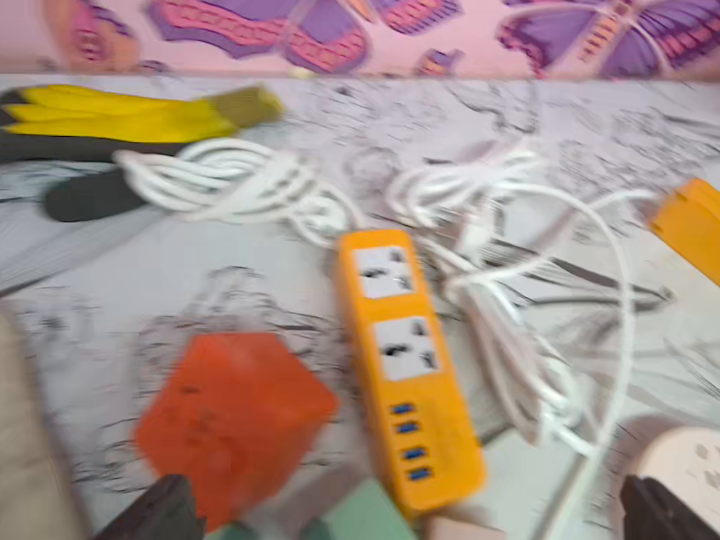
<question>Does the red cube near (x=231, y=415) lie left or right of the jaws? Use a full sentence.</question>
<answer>Horizontally, the red cube near (x=231, y=415) is offset from the gripper to the left.</answer>
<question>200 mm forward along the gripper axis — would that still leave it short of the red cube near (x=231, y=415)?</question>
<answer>no</answer>
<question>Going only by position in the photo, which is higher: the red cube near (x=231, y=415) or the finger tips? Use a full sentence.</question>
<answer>In the photo, the red cube near (x=231, y=415) appears higher than the finger tips.</answer>
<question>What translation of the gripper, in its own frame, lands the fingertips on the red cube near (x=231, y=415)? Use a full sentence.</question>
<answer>Using the gripper's own axes, the move from the fingertips to the red cube near (x=231, y=415) is 8.0 cm to the left, 7.5 cm down and 9.2 cm forward.</answer>
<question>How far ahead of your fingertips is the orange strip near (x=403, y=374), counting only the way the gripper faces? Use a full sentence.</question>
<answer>The forward offset of the orange strip near (x=403, y=374) from the gripper's fingertips along the approach axis is 14.5 cm.</answer>
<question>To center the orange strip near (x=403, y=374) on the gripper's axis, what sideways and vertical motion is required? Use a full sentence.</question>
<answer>To line the gripper up with the orange strip near (x=403, y=374) in its own frame, it should move 0.6 cm to the left and 10.1 cm down.</answer>
